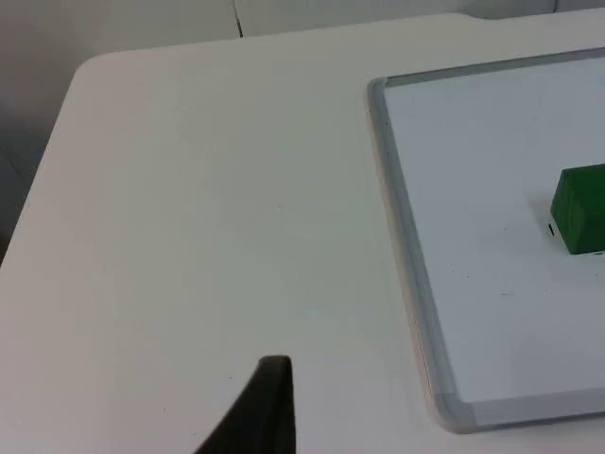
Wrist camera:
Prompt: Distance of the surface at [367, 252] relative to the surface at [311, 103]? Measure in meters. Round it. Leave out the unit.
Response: 0.21

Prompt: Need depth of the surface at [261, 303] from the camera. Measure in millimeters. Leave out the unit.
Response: 460

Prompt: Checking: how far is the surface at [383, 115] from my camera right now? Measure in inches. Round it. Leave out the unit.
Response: 23

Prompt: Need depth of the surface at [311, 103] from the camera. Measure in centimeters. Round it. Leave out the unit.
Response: 62

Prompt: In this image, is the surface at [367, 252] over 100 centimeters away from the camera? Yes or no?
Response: No

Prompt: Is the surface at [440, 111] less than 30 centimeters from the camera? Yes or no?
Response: No

